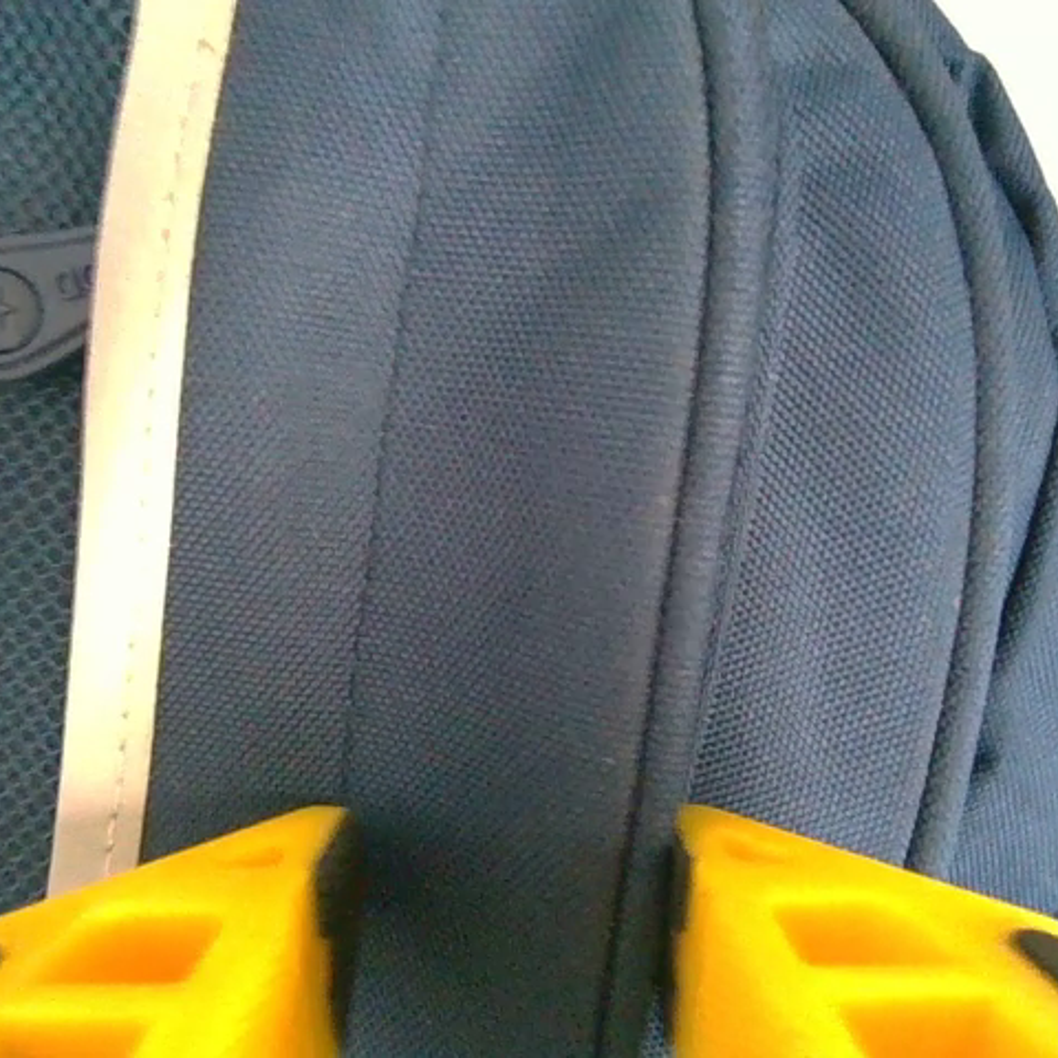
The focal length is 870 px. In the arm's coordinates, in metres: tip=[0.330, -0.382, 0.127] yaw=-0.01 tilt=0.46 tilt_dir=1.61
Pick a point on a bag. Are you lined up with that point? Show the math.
Bag: pixel (627, 402)
Spot straight below the gripper: (502, 850)
Gap right in the picture ≈ 0.013 m
Gap up in the picture ≈ 0.046 m
Picture right, in the arm's axes = (cos(yaw), sin(yaw)) = (cos(-0.01), sin(-0.01)) = (1.000, -0.010)
Picture up, in the arm's axes = (-sin(yaw), cos(yaw)) = (0.010, 1.000)
Move = gap right × picture right + gap up × picture up = 0.013 × (1.000, -0.010) + 0.046 × (0.010, 1.000) = (0.013, 0.046) m
New position = tip + move = (0.330, -0.382) + (0.013, 0.046) = (0.343, -0.336) m
Length of the move = √(0.013² + 0.046²) = 0.048 m
Lined up (within 0.02 m)? 0.048 ≥ 0.02, so no
